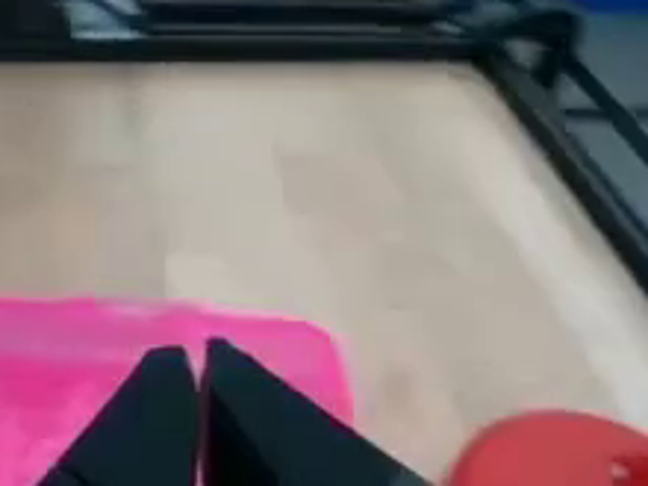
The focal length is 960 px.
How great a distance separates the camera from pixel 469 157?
0.71m

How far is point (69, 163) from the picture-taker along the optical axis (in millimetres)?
609

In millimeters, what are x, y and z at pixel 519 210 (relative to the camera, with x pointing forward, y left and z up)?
(681, -125, 22)

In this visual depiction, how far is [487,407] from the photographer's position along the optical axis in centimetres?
54.5

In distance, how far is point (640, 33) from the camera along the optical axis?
2795 millimetres

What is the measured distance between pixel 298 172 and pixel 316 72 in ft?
0.42

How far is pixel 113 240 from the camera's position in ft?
1.86

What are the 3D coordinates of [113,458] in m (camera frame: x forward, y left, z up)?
(0.074, 0.017, -0.017)

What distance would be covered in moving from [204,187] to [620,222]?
0.880ft

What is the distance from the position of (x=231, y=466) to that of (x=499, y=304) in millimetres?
533

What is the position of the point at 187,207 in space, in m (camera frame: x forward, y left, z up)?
(0.605, 0.088, 0.022)

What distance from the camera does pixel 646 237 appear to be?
26.16 inches

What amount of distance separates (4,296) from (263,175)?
204 millimetres

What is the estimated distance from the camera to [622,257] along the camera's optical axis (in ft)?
2.19

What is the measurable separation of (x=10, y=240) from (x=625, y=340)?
0.37 m

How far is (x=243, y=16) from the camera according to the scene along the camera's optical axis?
2.505 feet

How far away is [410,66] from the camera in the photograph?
0.79 meters

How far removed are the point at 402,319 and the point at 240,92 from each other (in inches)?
9.04
